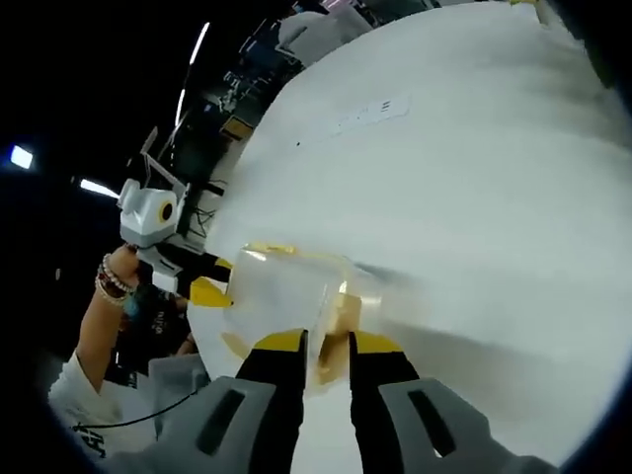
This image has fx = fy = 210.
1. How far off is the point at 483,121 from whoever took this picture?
It's 0.146m away.
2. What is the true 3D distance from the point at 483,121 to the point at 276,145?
Close to 0.492m.
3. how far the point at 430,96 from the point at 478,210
Estimated: 0.184m.
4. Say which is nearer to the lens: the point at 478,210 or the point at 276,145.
It looks like the point at 478,210 is nearer.
